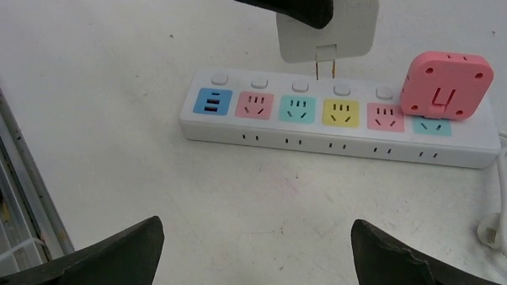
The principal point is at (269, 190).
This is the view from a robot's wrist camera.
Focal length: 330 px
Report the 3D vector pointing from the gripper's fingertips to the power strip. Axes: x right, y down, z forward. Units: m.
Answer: [0.076, -0.086, 0.164]
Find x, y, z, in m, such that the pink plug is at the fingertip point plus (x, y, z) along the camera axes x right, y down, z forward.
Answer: [0.156, -0.106, 0.128]
